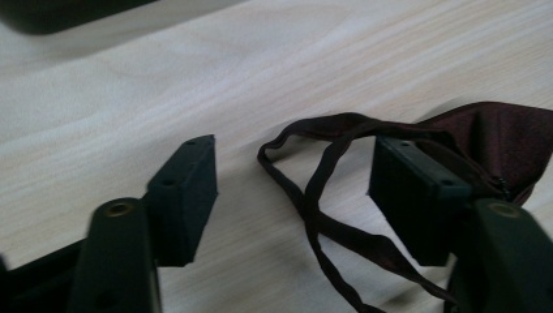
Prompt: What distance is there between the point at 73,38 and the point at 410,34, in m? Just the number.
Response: 0.161

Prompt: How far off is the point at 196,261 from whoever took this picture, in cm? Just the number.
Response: 12.0

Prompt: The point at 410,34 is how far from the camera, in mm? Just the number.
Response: 148

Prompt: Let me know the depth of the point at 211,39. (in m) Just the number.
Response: 0.131

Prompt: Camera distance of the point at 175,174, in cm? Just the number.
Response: 7.6

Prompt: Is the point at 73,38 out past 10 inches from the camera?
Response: nope

